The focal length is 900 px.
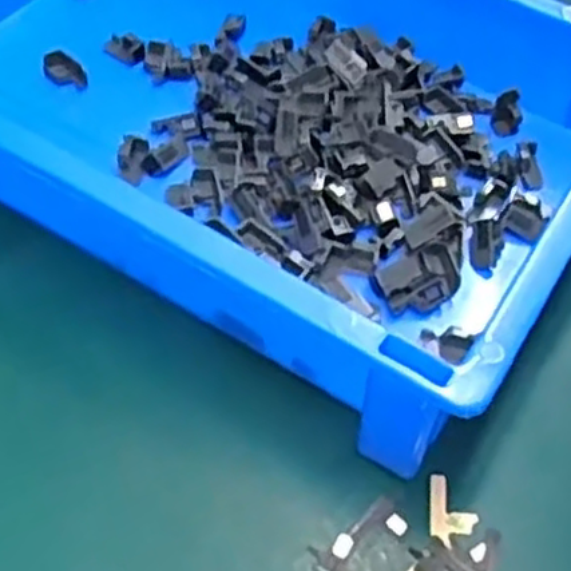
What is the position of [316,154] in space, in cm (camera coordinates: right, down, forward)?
(1.3, -5.6, 38.4)

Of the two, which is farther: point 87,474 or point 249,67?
point 249,67

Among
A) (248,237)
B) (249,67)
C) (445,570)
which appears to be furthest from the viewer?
(249,67)

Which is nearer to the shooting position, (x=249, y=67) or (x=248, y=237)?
(x=248, y=237)

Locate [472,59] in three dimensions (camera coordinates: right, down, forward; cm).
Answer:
(9.2, -11.1, 43.0)

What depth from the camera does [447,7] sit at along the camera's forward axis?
424mm

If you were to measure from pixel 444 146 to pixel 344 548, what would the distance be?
178 mm

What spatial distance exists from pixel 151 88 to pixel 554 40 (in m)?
0.19

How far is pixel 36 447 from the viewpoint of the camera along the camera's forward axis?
12.74 inches

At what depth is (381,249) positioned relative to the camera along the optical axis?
14.23 inches

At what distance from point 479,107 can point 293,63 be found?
9.2 cm

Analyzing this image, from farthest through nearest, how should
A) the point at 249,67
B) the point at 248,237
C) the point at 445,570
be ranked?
the point at 249,67 → the point at 248,237 → the point at 445,570

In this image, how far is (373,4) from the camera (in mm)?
445

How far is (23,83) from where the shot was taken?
41.8cm

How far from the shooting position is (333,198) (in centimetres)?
37.1

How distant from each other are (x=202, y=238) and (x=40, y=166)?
0.07 m

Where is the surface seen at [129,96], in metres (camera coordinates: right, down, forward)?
(-0.072, -0.087, 0.418)

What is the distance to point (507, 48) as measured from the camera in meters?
0.41

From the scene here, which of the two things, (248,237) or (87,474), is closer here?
(87,474)

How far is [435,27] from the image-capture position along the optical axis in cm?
43.3

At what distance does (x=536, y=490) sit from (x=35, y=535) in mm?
175

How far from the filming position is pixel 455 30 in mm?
428

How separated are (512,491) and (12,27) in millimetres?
318
